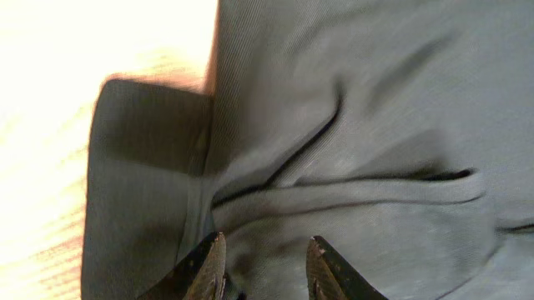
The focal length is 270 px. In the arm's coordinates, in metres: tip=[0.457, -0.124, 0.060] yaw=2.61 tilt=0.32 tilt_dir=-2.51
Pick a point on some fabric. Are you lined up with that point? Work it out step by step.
Fabric: pixel (373, 101)
Going straight down, the gripper lands at: (252, 191)
Error right in the picture ≈ 0.069 m
Error up in the picture ≈ 0.052 m
Picture right, in the arm's axes = (cos(yaw), sin(yaw)) = (cos(2.61), sin(2.61)) = (-0.862, 0.507)
Picture up, in the arm's axes = (-sin(yaw), cos(yaw)) = (-0.507, -0.862)
Move = error right · picture right + error up · picture up = 0.069 · (-0.862, 0.507) + 0.052 · (-0.507, -0.862) = (-0.086, -0.010) m
New position = tip + move = (0.457, -0.124) + (-0.086, -0.010) = (0.371, -0.134) m
Length of the move = √((-0.086)² + (-0.010)²) = 0.087 m
Lined up (within 0.02 m)? 0.087 ≥ 0.02, so no
